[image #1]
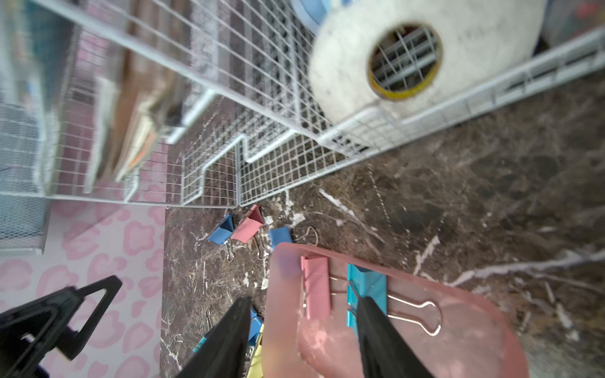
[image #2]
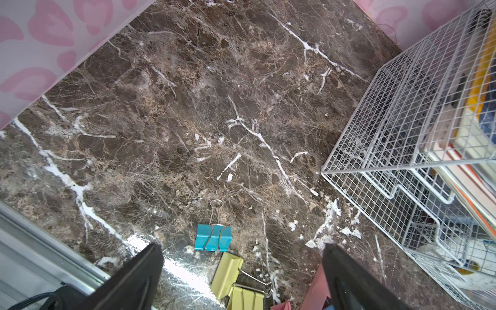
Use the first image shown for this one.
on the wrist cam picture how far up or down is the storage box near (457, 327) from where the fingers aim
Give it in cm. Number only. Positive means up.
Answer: -5.4
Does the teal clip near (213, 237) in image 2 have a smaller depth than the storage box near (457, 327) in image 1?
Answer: No.
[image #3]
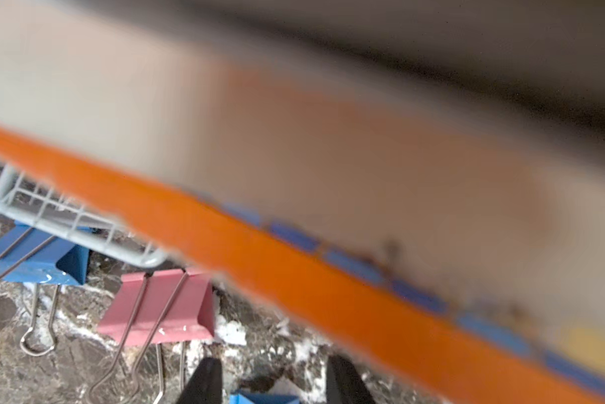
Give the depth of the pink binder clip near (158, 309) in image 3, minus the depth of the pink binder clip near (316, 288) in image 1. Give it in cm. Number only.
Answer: -4.1
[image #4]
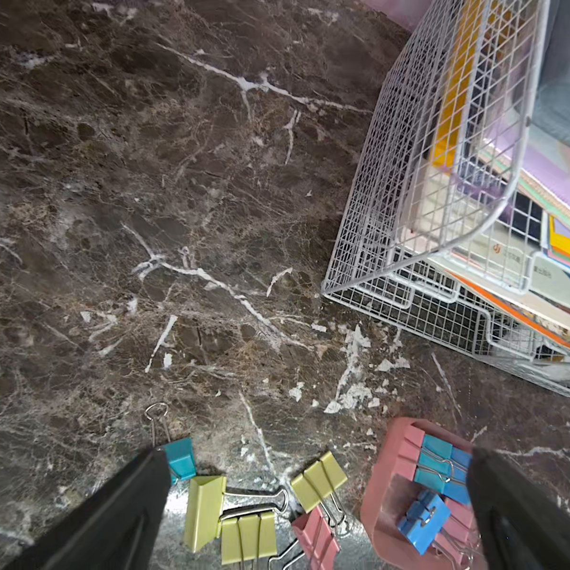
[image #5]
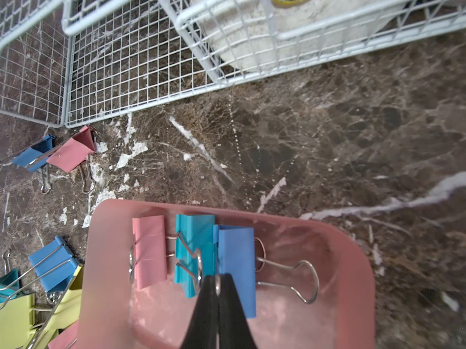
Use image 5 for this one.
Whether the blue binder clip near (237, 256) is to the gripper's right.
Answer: Yes.
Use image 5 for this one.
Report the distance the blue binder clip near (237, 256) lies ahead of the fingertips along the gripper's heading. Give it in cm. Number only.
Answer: 2.8
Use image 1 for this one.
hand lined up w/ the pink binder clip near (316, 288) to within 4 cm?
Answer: No.
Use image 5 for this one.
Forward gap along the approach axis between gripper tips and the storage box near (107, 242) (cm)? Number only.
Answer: 6.2
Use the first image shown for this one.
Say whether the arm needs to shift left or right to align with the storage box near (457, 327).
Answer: right
